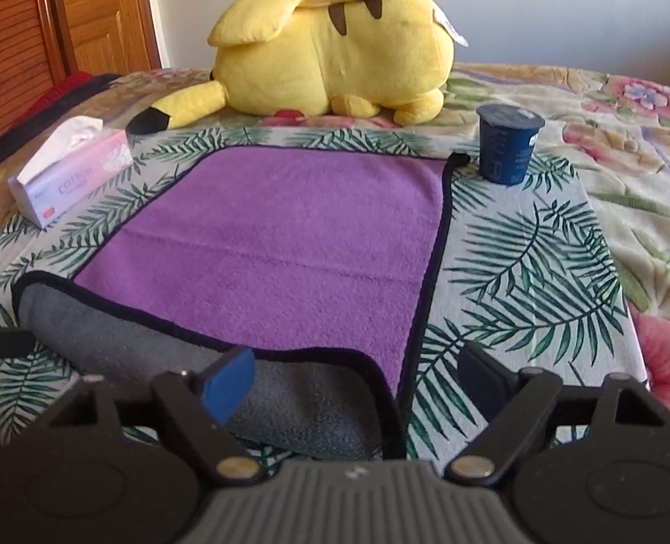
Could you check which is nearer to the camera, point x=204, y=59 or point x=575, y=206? Point x=575, y=206
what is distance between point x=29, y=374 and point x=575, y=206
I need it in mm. 481 millimetres
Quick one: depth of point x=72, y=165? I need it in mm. 379 millimetres
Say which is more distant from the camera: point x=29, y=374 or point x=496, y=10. Point x=496, y=10
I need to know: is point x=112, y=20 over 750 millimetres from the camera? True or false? True
